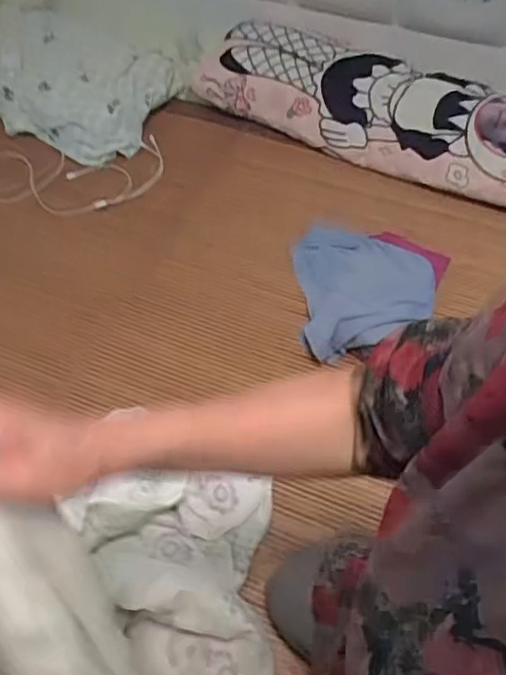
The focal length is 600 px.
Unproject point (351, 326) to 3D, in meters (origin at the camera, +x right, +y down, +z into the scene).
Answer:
(0.169, -0.018, 1.024)

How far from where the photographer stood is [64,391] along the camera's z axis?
107.1 centimetres

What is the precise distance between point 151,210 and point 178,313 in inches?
12.08

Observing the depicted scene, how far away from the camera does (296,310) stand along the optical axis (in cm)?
114.6

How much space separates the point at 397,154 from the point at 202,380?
652 millimetres

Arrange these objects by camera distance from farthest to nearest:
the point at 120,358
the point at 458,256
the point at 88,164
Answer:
the point at 88,164
the point at 458,256
the point at 120,358

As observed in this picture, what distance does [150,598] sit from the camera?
0.74 m

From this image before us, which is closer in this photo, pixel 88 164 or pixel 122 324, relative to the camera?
pixel 122 324

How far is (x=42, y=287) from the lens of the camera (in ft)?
4.10

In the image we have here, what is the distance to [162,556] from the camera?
824mm

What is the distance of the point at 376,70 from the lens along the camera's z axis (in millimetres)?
1381

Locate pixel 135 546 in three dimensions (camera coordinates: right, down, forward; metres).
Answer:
(-0.178, 0.320, 0.905)

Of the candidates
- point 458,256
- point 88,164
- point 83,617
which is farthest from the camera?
point 88,164

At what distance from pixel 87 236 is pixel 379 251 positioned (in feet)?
2.05

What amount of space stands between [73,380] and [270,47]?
0.95 meters

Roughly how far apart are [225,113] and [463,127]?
0.56m

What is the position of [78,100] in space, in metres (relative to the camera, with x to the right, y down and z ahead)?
(-0.409, -0.557, 1.454)

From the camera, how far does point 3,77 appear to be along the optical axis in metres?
1.48

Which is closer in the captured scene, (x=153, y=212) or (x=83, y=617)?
(x=83, y=617)

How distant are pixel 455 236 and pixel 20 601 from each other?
44.18 inches

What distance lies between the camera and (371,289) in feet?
3.77

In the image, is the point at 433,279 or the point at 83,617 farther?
the point at 433,279

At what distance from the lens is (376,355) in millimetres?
438
